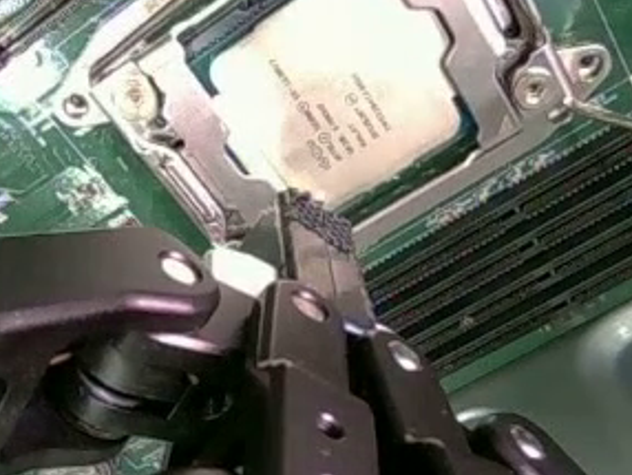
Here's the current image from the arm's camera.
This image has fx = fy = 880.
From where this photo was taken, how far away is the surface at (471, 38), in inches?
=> Around 7.1 inches
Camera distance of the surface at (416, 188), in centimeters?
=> Around 20.4 centimeters
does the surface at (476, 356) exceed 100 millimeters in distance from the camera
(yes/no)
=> Yes
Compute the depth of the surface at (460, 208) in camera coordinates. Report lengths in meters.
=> Around 0.209 meters
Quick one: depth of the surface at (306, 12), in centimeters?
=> Around 17.4 centimeters
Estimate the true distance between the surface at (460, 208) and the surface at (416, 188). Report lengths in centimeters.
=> Around 1.3 centimeters
